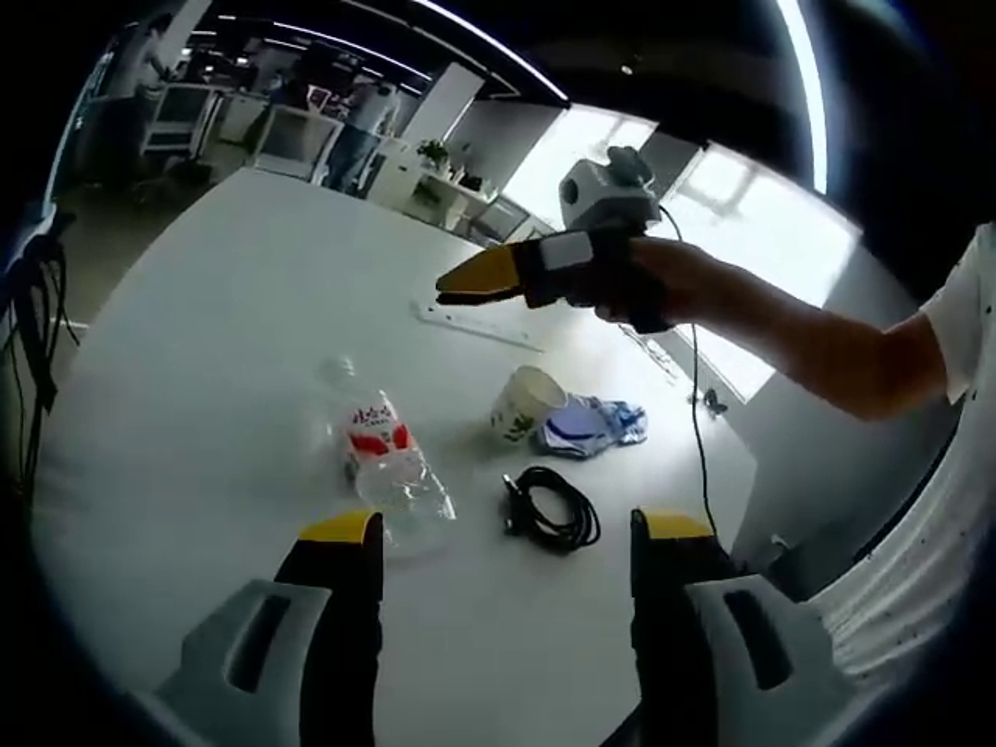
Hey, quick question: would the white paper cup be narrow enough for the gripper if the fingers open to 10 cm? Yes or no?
Yes
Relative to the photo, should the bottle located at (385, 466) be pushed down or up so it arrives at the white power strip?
Up
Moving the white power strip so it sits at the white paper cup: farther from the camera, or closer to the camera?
Closer
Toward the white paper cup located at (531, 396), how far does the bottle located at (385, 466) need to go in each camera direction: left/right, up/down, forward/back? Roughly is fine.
11 cm to the right, 4 cm up, 13 cm forward
